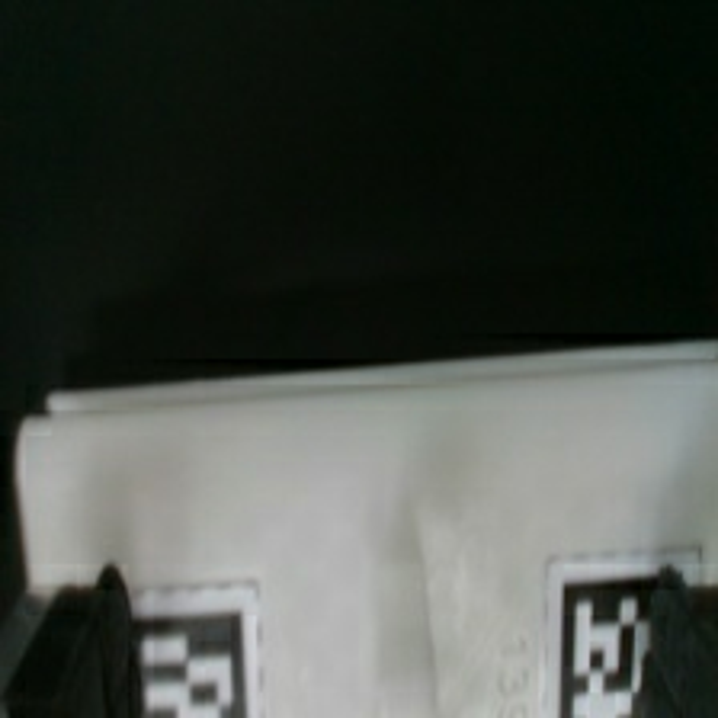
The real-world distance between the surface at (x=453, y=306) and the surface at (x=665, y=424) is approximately 3.5 cm.
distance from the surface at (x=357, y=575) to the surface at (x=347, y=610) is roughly 0.4 cm
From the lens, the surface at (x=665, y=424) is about 8.1 cm away.
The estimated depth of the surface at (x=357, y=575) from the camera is 8.5 cm.
